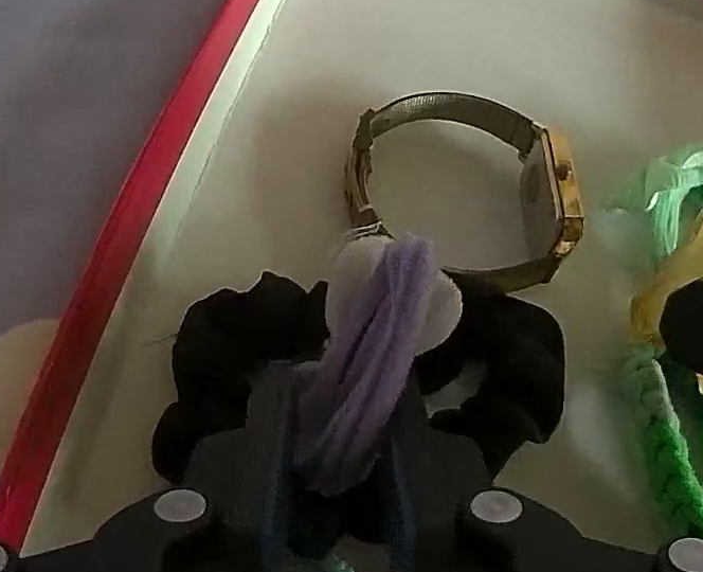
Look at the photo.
- more remote of point x=470, y=30 and point x=694, y=287: point x=470, y=30
- more remote of point x=87, y=508 and point x=425, y=530: point x=87, y=508
- more remote of point x=558, y=17 and point x=112, y=532: point x=558, y=17
- point x=417, y=173 camera range: 18 centimeters
- Euclidean distance point x=87, y=508 to point x=425, y=530: 7 centimeters
